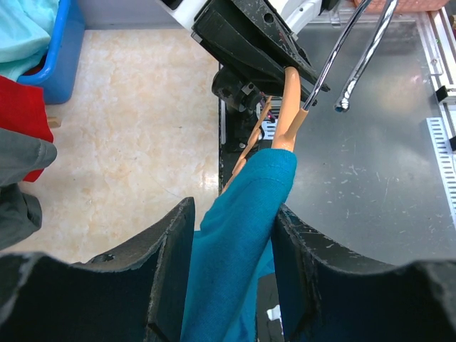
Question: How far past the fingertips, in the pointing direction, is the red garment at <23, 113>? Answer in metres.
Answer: 0.217 metres.

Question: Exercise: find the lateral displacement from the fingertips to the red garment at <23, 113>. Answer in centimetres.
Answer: Left 28.7 centimetres.

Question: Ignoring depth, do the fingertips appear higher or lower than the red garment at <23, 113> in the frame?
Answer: Lower.

